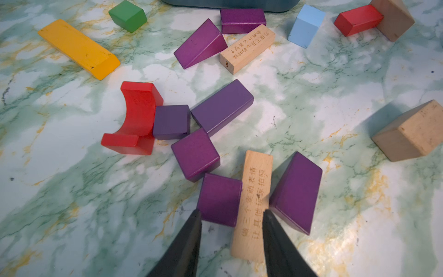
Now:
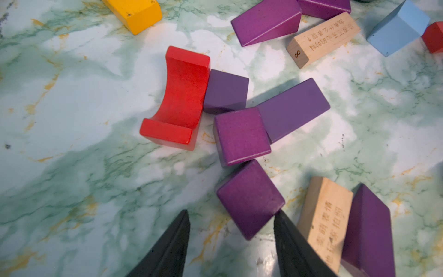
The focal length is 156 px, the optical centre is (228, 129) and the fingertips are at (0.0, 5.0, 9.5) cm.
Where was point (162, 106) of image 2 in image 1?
[123, 125]
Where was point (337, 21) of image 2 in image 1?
[255, 33]
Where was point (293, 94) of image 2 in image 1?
[221, 94]
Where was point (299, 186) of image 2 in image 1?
[239, 164]
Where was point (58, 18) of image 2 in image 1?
[44, 82]
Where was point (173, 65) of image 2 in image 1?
[127, 94]
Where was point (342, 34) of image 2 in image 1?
[260, 41]
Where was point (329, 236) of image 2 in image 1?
[256, 194]
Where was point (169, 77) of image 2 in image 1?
[127, 103]
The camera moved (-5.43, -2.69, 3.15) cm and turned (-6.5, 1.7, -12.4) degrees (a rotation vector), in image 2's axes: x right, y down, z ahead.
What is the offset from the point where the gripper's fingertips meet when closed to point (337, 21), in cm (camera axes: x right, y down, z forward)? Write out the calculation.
Same point in image 1: (255, 33)
Lens distortion: small
With the camera's turn undone = (255, 33) rotated by (6.5, -1.7, 12.4) degrees = (276, 16)
Parallax in x = 276 - 337 = -61 px
Pixels from centre = 276 - 228 = 48 px
Depth = (focal length × move right - pixels from centre × move ahead) / parallax = (156 × (-5.43) - 48 × 3.15) / (-61) = (-847.08 - 151.2) / (-61) = -998.28 / (-61) = 16.4 cm
Right of the camera ≈ 11.5 cm
Down from the camera ≈ -10.7 cm
Offset = (right, down, depth) - fingertips = (11.5, -10.7, 16.4) - (0.0, 5.0, 9.5) = (11.5, -15.7, 6.9) cm
Between the fingers? no
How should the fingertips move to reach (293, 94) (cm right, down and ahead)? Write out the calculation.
Same point in image 1: (221, 94)
Lens distortion: small
With the camera's turn undone = (221, 94) rotated by (6.5, -1.7, 12.4) degrees = (226, 74)
Parallax in x = 226 - 293 = -67 px
Pixels from centre = 226 - 228 = -2 px
Depth = (focal length × move right - pixels from centre × move ahead) / parallax = (156 × (-5.43) - (-2) × 3.15) / (-67) = (-847.08 - (-6.3)) / (-67) = -840.78 / (-67) = 12.5 cm
Right of the camera = (x - centre x) × depth / focal length = (293 - 228) × 12.5 / 156 = 5.2 cm
Down from the camera = (y - centre y) × depth / focal length = (94 - 129) × 12.5 / 156 = -2.8 cm
Offset = (right, down, depth) - fingertips = (5.2, -2.8, 12.5) - (0.0, 5.0, 9.5) = (5.2, -7.8, 3.0) cm
Between the fingers? no
